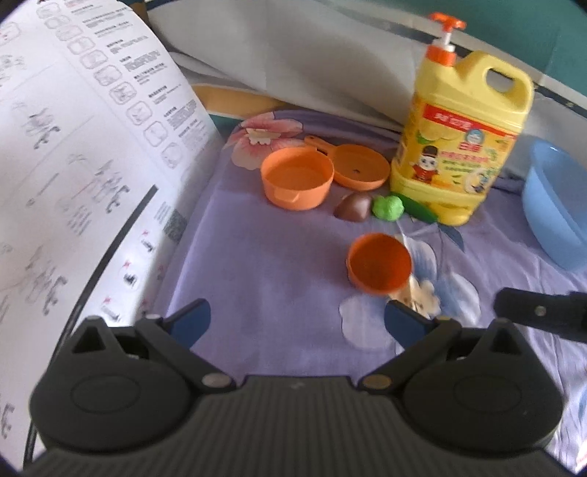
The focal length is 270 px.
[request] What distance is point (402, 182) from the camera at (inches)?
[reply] 13.3
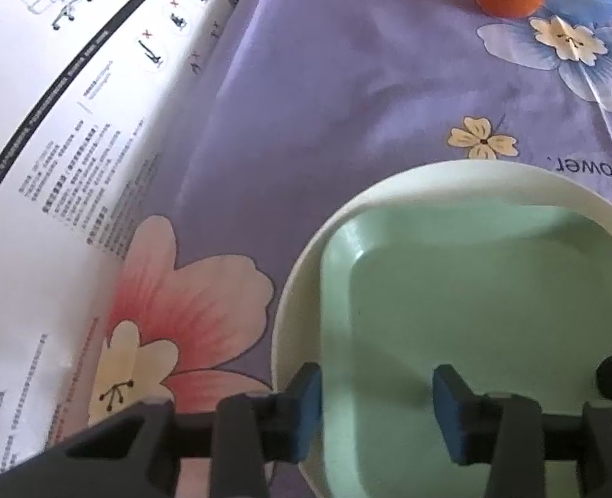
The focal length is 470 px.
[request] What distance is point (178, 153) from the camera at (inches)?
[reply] 10.4
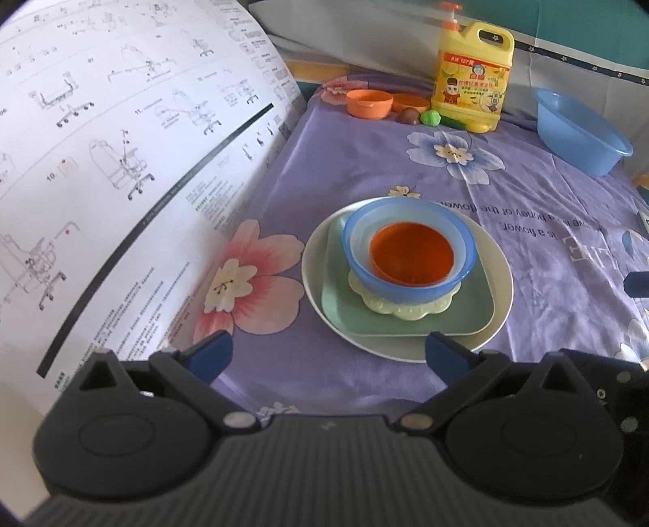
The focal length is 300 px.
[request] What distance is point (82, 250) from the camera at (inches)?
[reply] 8.1
